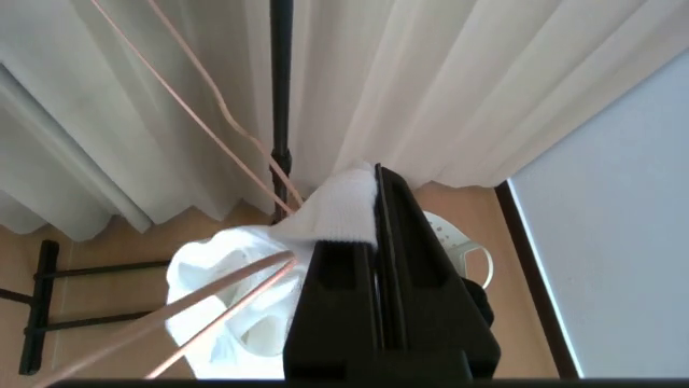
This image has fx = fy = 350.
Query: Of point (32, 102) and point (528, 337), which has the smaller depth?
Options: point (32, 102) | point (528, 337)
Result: point (32, 102)
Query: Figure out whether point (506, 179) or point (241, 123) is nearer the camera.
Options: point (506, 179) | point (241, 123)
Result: point (241, 123)
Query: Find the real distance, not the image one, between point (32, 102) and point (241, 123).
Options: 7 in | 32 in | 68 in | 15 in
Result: 15 in
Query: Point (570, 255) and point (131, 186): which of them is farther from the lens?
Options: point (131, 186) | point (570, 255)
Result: point (570, 255)
